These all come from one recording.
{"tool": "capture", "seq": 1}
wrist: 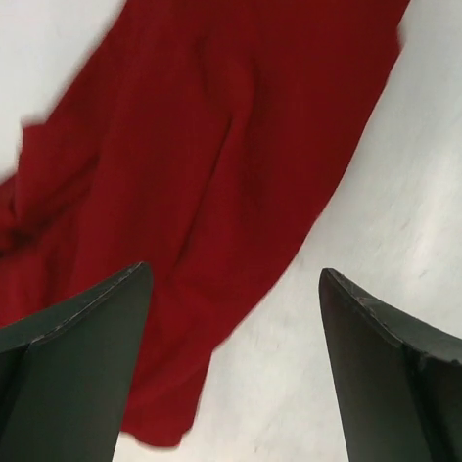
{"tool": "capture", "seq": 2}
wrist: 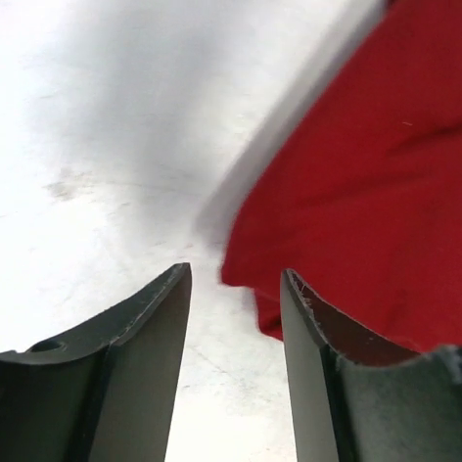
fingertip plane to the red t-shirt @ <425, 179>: 0.081 m.
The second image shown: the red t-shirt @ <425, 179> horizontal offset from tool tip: Right 0.105 m.
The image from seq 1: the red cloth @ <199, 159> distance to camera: 0.281 m.
